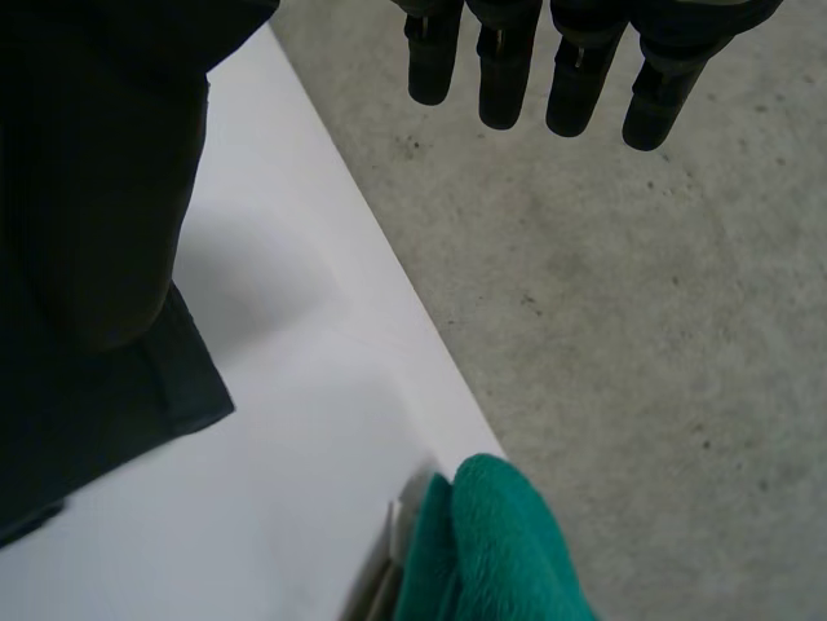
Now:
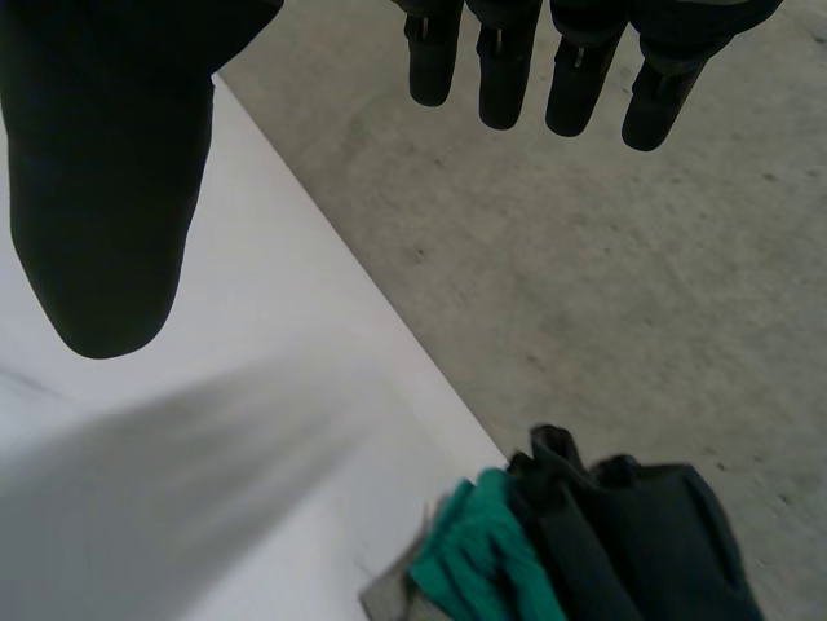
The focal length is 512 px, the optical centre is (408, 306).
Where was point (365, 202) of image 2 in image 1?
[352, 64]
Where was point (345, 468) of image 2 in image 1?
[290, 481]
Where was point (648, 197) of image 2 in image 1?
[720, 124]
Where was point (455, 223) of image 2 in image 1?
[467, 114]
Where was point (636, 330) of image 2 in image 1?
[658, 287]
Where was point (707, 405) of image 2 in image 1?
[713, 381]
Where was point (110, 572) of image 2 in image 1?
out of view
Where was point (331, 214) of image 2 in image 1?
[305, 73]
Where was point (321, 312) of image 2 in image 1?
[277, 227]
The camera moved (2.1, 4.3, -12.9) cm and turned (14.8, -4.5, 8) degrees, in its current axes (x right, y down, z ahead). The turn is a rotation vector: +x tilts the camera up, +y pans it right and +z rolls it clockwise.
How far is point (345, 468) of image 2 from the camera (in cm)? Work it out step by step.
Same point in image 1: (290, 481)
Lens distortion: small
Corrected for the turn = (290, 481) rotated by (-14.8, 4.5, -8) degrees = (357, 657)
Parallax in y = 657 − 468 = 189 px
Pixels from centre = 657 − 306 = 351 px
Depth = (focal length × move down − pixels from centre × move ahead) / parallax = (512 × 4.3 − 351 × (-12.9)) / 189 = (2201.6 − (-4527.9)) / 189 = 6729.5 / 189 = 35.6 cm
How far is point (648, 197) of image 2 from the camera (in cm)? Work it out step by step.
Same point in image 1: (720, 124)
Lens distortion: small
Corrected for the turn = (720, 124) rotated by (-14.8, 4.5, -8) degrees = (735, 215)
Parallax in x = 735 − 648 = 87 px
Pixels from centre = 735 − 408 = 327 px
Depth = (focal length × move right − pixels from centre × move ahead) / parallax = (512 × 2.1 − 327 × (-12.9)) / 87 = (1075.2 − (-4218.3)) / 87 = 5293.5 / 87 = 60.8 cm
